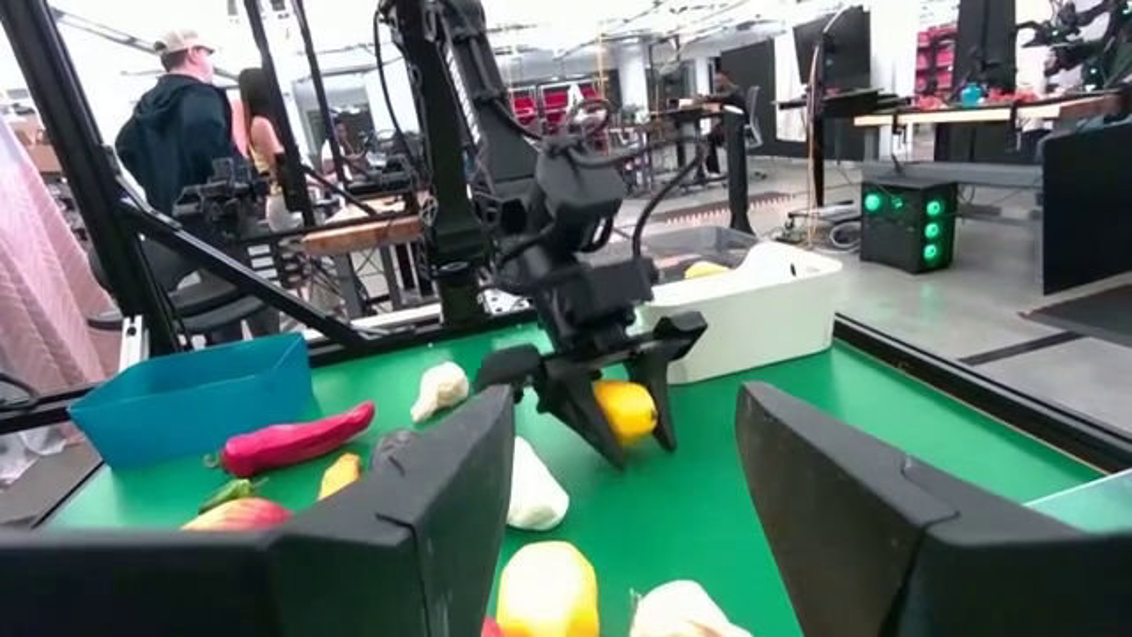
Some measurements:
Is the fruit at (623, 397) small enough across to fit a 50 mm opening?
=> yes
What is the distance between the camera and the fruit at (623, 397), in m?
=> The camera sees the fruit at (623, 397) at a depth of 0.412 m.
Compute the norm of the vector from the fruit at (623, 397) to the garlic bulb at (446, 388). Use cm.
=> The garlic bulb at (446, 388) lies at a distance from the fruit at (623, 397) of about 20.9 cm.
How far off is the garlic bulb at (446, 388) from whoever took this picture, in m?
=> The garlic bulb at (446, 388) appears at a camera distance of 0.552 m.
